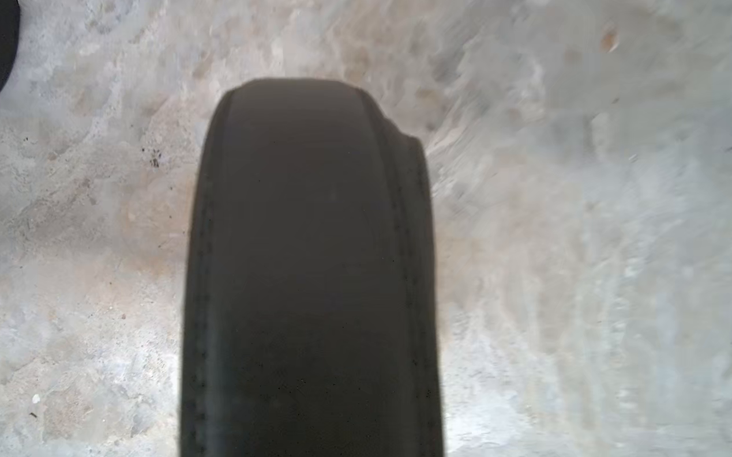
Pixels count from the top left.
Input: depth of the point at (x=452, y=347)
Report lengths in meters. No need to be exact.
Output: 0.23 m
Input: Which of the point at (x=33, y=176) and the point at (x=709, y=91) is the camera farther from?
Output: the point at (x=33, y=176)
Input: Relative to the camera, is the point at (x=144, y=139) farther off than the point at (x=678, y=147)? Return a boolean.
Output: true
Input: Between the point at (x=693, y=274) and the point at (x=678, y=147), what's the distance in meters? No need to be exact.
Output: 0.06 m
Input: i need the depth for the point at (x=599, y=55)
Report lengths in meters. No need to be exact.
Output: 0.21 m
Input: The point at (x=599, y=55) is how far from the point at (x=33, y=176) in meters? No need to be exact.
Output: 0.38 m
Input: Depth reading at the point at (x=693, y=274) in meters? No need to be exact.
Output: 0.21 m
